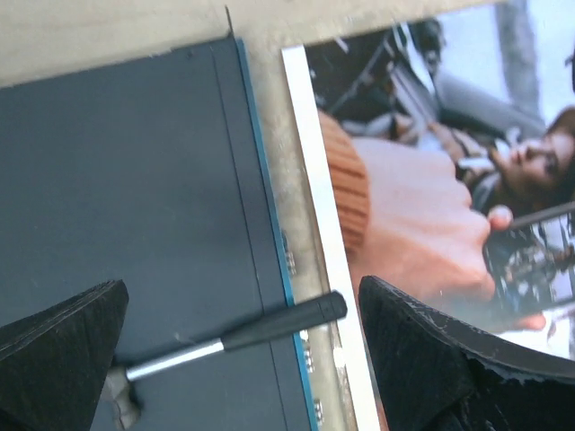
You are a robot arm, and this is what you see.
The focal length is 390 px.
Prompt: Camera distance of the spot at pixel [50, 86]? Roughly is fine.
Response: 0.24 m

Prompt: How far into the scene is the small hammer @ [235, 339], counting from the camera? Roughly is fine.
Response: 0.24 m

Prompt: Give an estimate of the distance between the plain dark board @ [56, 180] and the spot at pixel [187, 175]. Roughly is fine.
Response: 0.09 m

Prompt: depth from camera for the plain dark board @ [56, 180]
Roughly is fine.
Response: 0.24 m

